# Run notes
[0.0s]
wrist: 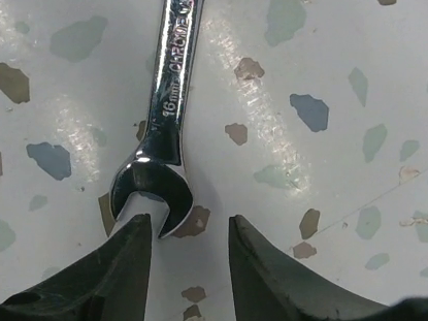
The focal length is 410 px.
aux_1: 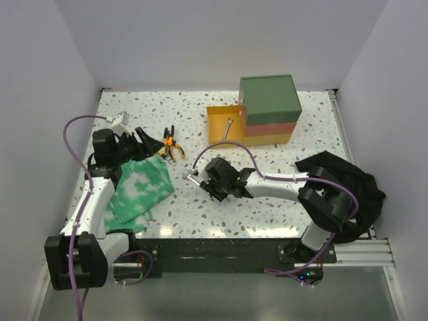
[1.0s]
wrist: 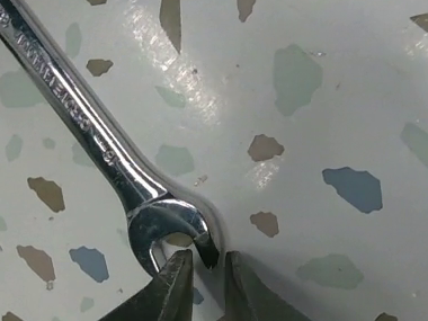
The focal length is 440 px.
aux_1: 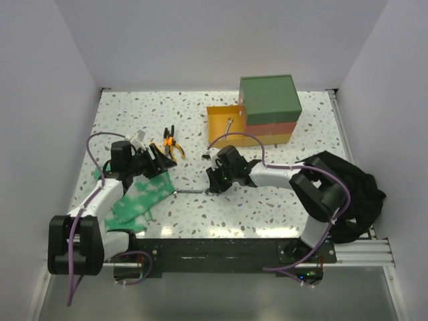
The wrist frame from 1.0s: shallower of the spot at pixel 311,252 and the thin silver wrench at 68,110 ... The spot at pixel 311,252.
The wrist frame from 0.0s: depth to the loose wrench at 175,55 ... 15.0 cm.
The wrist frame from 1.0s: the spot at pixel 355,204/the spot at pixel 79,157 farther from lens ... The spot at pixel 79,157.
